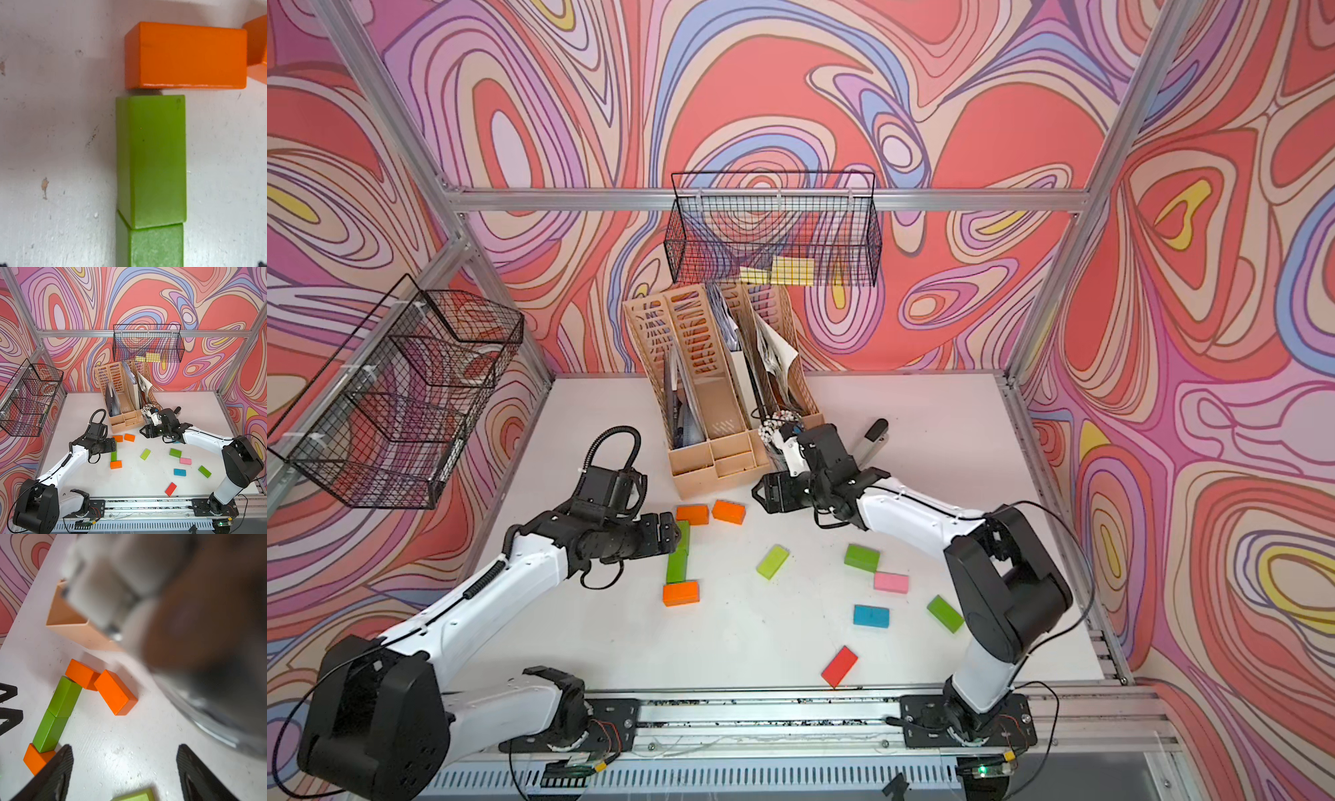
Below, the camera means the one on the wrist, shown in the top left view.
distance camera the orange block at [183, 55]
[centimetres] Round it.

Approximately 14 centimetres

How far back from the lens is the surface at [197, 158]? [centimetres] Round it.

Approximately 18 centimetres

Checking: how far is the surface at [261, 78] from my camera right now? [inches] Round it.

Approximately 7 inches

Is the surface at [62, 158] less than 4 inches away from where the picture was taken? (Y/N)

N

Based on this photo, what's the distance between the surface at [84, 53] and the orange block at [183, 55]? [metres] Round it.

Approximately 0.05 metres

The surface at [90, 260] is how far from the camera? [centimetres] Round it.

Approximately 17 centimetres

